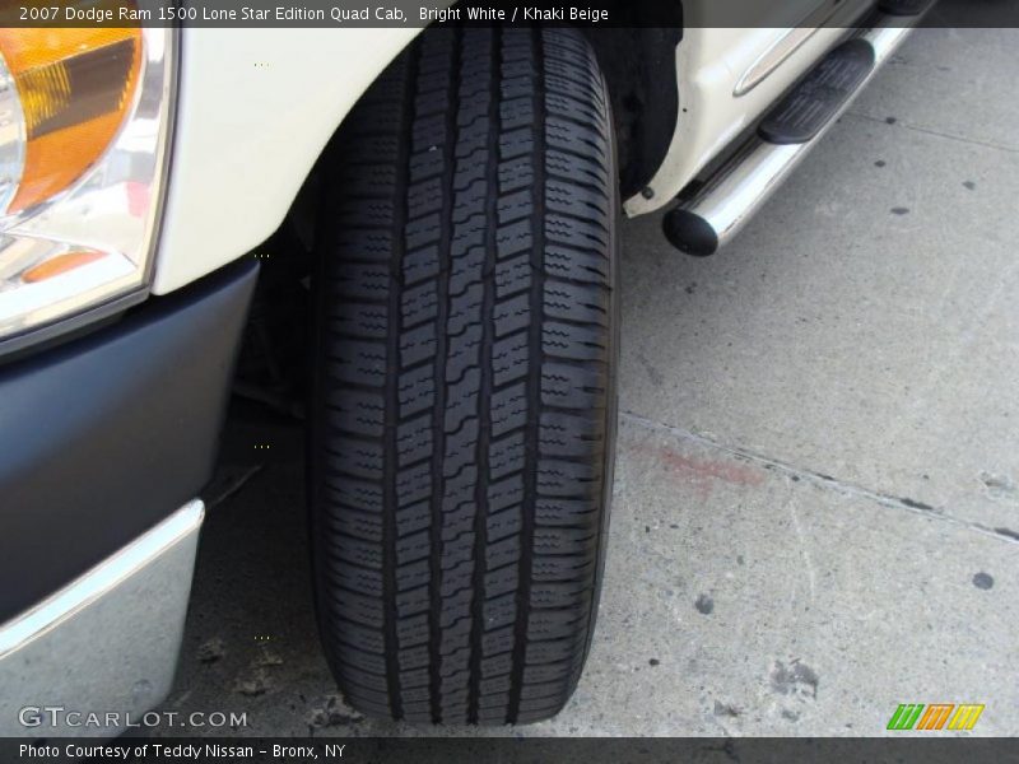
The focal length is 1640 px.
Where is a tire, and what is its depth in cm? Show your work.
Location: (468, 380)
Opposite edges: (447, 721), (488, 28)
Apparent span = √((488 − 447)² + (721 − 28)²) = 694 px
True span ≈ 67.1 cm
Depth = focal length × true span ÷ apparent span = 1640 × 67.1 ÷ 694 = 158.6 cm
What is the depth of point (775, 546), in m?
2.14
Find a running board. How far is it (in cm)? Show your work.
Location: (782, 141)
Opposite edges: (680, 248), (902, 17)
Apparent span = √((902 − 680)² + (248 − 17)²) = 320 px
True span ≈ 44.2 cm
Depth = focal length × true span ÷ apparent span = 1640 × 44.2 ÷ 320 = 226.5 cm
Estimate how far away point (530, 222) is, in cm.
156.9
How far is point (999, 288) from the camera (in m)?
2.75
